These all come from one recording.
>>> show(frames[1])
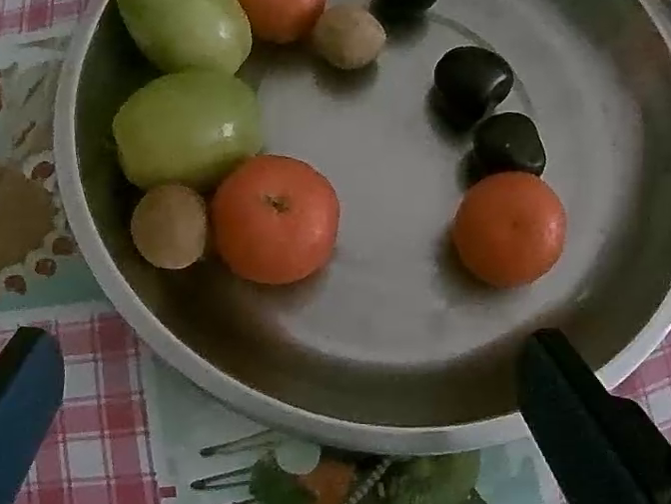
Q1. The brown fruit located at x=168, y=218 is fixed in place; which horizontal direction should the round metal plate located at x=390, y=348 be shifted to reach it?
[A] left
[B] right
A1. [A]

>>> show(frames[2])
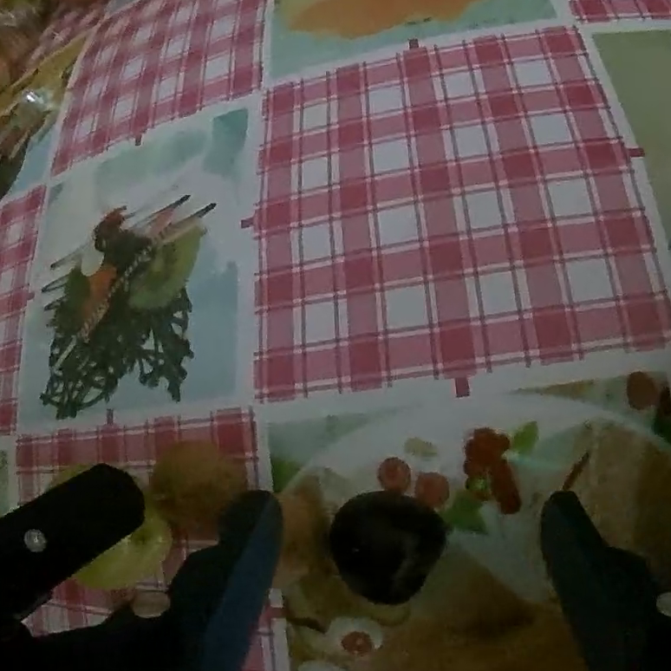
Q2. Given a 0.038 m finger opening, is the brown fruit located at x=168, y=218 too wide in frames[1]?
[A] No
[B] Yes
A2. [A]

